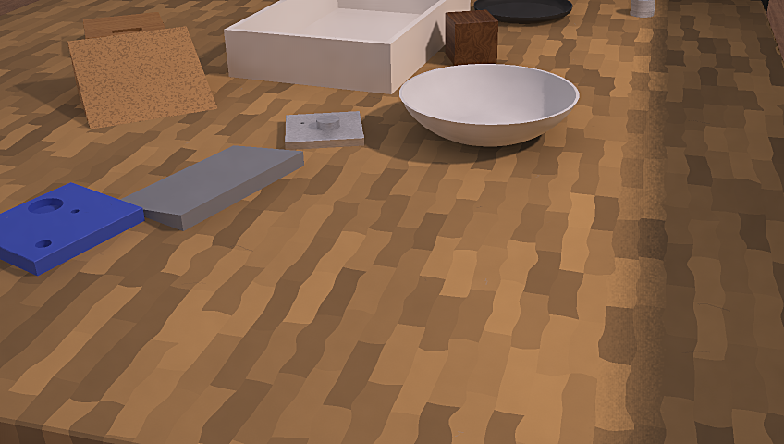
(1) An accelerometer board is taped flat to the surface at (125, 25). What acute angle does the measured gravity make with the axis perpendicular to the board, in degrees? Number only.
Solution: 1
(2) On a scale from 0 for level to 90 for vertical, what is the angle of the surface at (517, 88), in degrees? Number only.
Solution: 46
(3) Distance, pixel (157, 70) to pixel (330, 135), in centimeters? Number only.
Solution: 26.3
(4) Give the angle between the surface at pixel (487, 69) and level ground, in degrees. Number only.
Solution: 60
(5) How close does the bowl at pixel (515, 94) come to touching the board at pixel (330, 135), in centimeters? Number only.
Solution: 5.1
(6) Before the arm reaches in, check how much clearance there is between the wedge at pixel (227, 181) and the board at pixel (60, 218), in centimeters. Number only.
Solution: 0.4
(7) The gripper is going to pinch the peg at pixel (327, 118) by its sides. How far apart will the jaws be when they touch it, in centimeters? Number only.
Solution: 2.5
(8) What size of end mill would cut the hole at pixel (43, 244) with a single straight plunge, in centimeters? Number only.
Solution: 1.3
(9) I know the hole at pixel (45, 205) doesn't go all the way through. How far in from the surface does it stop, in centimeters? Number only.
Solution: 0.7
